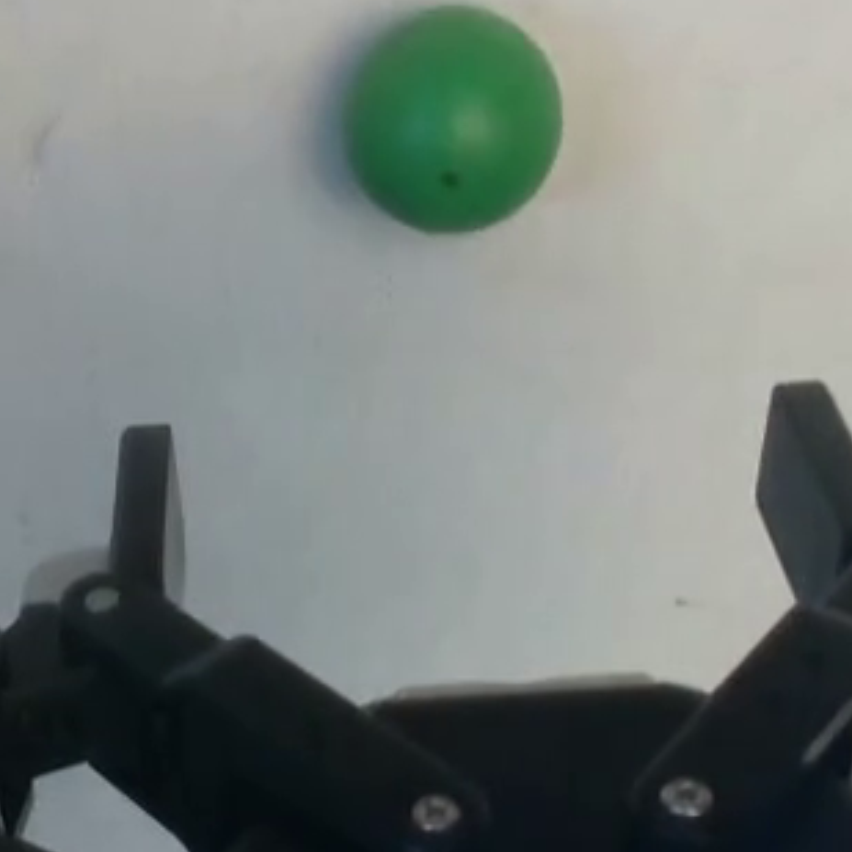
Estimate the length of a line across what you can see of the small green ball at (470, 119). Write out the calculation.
Actual span ≈ 4.4 cm
Edge pixels: (340, 119), (561, 119)
Span in pixels = 561 - 340 = 221 px
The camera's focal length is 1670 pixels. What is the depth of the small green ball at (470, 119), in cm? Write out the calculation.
Distance = focal length * actual span / span in pixels = 1670 * 4.4 / 221 = 33.2 cm
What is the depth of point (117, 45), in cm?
35.6
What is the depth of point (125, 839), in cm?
52.3
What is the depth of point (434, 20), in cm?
33.2
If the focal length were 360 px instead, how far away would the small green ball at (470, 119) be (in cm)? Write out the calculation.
Distance = focal length * actual span / span in pixels = 360 * 4.4 / 221 = 7.2 cm
